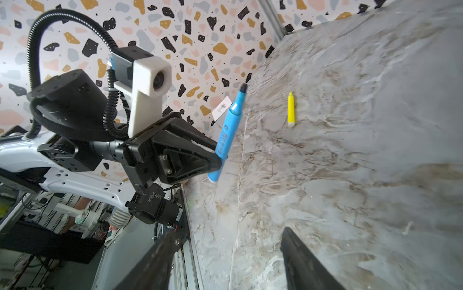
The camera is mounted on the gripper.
| sideways offset of the yellow pen @ (291,123) from fingertips | right: 14.6cm |
